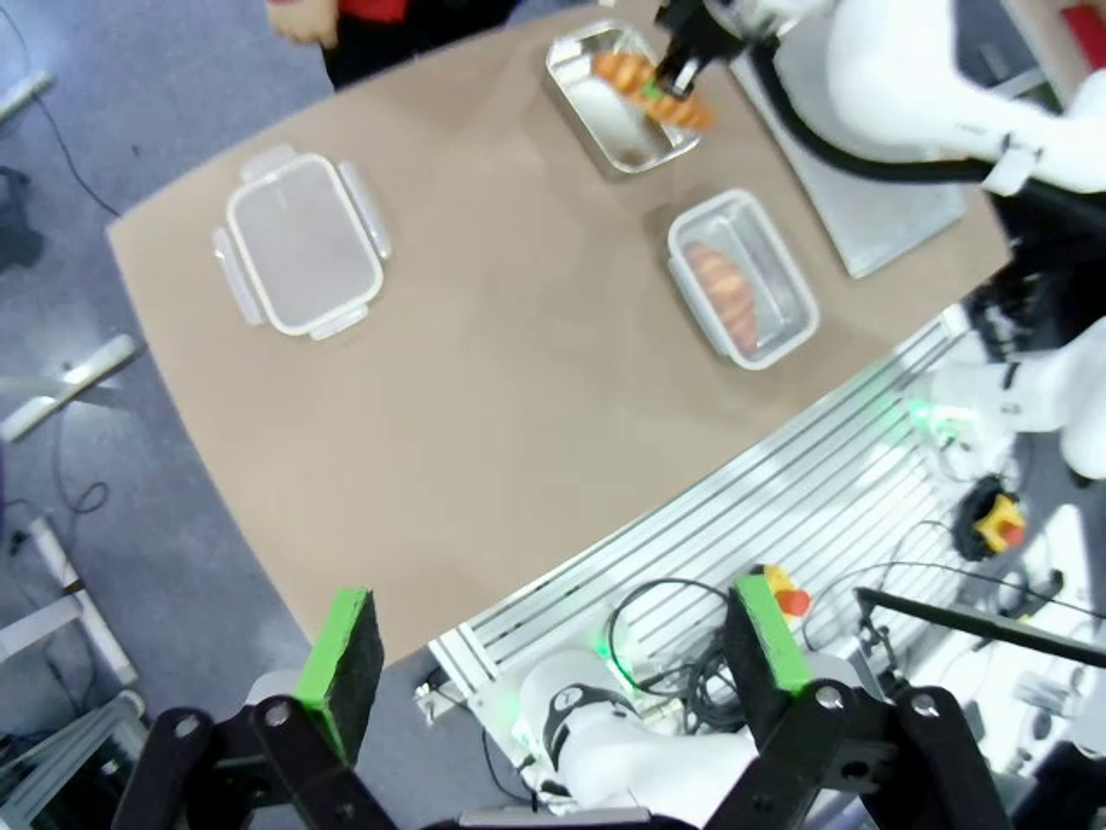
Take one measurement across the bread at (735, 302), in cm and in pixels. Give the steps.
Actual size ≈ 13.5 cm
Opposite edges: (701, 243), (758, 342)
Size in pixels = √((758 − 701)² + (342 − 243)²) = 114 px
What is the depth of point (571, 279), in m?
0.683
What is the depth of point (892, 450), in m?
0.937
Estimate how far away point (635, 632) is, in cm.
83.6
